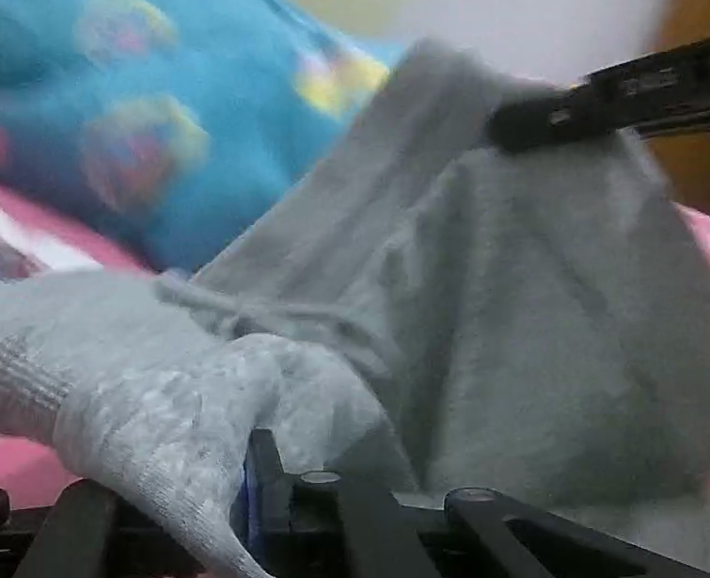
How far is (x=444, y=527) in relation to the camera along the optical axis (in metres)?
0.097

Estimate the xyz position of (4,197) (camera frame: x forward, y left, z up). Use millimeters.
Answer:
(578, 317, 84)

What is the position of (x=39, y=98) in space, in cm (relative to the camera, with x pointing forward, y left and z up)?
(58.4, 28.7, 17.8)

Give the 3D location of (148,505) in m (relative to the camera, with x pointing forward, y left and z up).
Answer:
(0.096, 0.029, -0.032)

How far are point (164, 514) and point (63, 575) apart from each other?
25mm

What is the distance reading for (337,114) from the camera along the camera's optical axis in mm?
595

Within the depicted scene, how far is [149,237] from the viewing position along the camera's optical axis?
23.56 inches

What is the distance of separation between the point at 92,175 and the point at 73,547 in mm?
567

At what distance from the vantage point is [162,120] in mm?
595

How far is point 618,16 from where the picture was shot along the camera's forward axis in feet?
8.397

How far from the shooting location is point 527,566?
0.081 metres

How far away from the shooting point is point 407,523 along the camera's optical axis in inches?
3.64

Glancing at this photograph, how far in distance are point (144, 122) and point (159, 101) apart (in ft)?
0.087

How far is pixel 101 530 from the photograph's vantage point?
84 millimetres

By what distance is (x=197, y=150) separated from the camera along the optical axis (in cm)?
59.7

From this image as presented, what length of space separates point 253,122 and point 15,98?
22.9 cm
